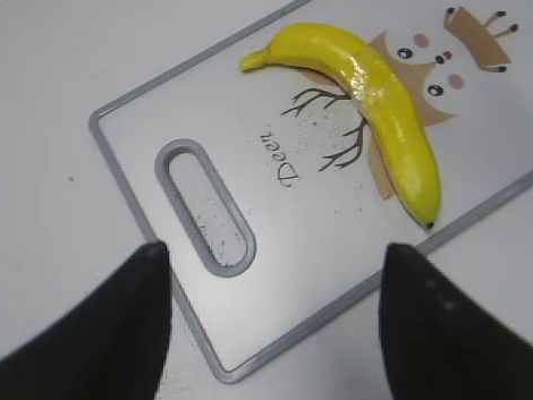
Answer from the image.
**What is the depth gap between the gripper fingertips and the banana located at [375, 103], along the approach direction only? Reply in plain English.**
Ignoring sideways offset, the banana located at [375, 103] is ahead of the fingertips along the gripper's axis by 10.9 in.

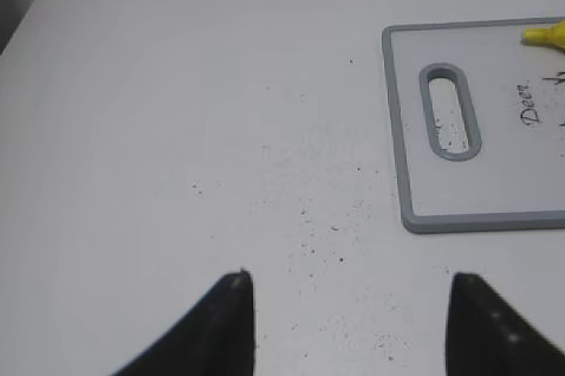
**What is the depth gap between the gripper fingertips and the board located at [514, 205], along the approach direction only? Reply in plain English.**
Ignoring sideways offset, the board located at [514, 205] is ahead of the fingertips along the gripper's axis by 11.0 in.

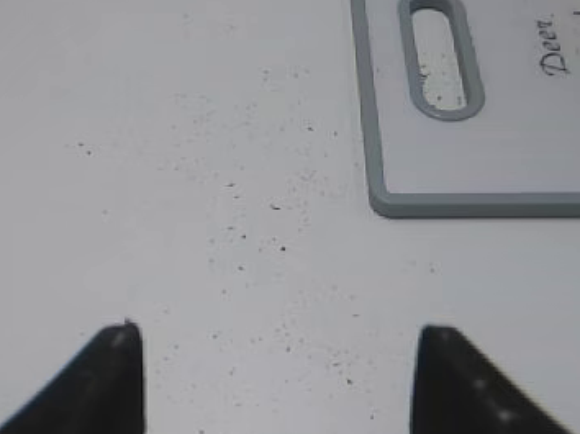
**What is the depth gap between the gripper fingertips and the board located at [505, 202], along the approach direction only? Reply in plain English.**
Ignoring sideways offset, the board located at [505, 202] is ahead of the fingertips along the gripper's axis by 10.7 in.

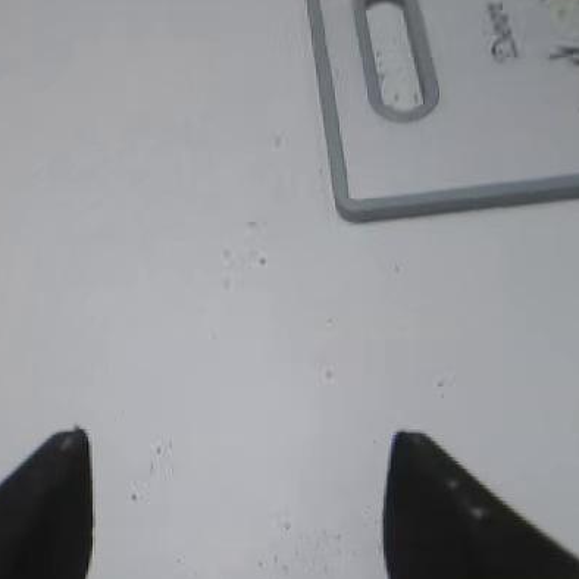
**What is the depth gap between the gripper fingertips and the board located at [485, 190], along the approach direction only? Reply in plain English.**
Ignoring sideways offset, the board located at [485, 190] is ahead of the fingertips along the gripper's axis by 11.4 in.

